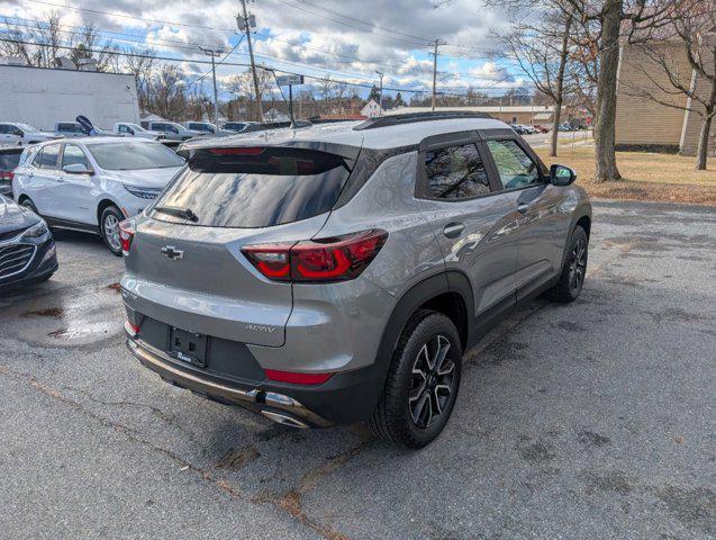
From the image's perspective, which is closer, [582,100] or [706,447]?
[706,447]

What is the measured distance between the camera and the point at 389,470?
9.06ft

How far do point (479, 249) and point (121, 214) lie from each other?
599 cm

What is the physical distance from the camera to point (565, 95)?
100 ft

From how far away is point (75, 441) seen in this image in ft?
10.1

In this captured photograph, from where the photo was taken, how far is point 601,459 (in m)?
2.79

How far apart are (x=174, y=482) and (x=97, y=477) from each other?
17.0 inches

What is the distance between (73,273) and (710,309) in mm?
7478

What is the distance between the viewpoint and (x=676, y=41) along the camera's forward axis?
25.0 m

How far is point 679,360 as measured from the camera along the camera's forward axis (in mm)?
3934

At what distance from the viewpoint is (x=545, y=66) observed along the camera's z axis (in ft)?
82.5

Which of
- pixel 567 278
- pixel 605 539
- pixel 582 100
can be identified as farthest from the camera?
pixel 582 100

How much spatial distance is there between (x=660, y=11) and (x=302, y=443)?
13.1 meters

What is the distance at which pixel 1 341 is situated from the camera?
15.5ft

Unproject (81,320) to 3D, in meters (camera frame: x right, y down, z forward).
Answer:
(-2.78, 0.50, 5.20)

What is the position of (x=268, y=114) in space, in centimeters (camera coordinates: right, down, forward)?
(-1381, -2391, 7931)

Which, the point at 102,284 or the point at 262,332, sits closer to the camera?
the point at 262,332

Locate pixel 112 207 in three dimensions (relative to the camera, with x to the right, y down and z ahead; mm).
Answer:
(-3618, -921, 7625)

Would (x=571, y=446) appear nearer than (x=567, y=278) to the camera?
Yes

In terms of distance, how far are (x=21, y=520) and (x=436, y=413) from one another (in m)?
2.16

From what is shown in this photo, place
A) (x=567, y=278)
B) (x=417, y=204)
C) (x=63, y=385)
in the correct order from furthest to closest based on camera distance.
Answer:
(x=567, y=278), (x=63, y=385), (x=417, y=204)

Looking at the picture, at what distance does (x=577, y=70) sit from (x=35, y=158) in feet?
75.9

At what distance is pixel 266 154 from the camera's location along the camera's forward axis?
2.69 metres
